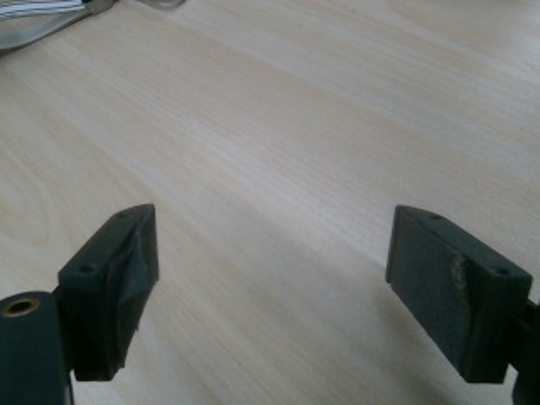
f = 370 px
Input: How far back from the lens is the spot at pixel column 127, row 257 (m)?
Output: Approx. 0.074 metres.
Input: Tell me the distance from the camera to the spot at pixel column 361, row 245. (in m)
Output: Approx. 0.136 metres.
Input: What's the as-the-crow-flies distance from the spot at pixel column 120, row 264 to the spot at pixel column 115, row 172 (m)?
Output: Approx. 0.114 metres.
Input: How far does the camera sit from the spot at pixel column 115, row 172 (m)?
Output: Approx. 0.171 metres.
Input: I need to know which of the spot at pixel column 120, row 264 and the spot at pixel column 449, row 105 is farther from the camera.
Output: The spot at pixel column 449, row 105.
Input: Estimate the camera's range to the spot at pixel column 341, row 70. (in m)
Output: Approx. 0.168 metres.
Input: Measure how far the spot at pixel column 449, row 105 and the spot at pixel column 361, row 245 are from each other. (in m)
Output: Approx. 0.067 metres.
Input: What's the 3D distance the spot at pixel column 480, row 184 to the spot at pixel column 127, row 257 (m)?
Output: Approx. 0.122 metres.
